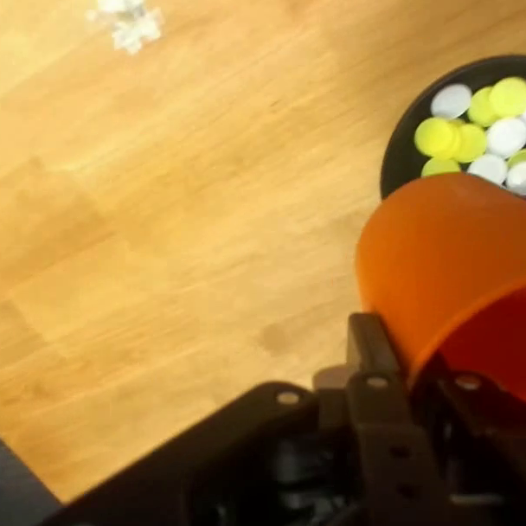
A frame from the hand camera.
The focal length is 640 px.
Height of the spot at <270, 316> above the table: 0 centimeters
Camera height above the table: 52 centimeters
